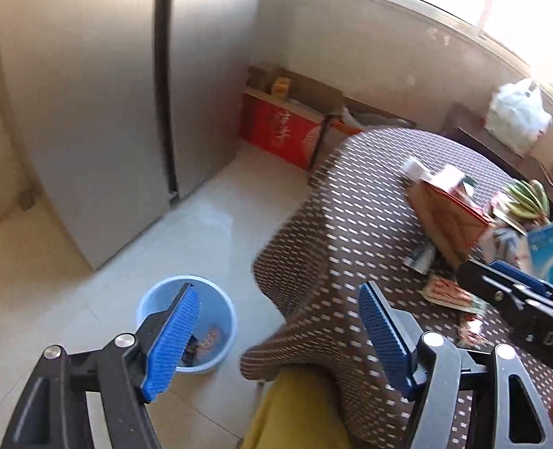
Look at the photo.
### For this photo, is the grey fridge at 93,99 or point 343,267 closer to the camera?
point 343,267

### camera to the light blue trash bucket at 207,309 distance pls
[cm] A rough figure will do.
78cm

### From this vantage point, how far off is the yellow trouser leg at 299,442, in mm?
285mm

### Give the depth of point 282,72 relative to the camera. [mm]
1370mm

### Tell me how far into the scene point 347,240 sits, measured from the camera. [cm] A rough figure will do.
25cm

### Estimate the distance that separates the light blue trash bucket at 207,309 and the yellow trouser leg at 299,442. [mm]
548mm

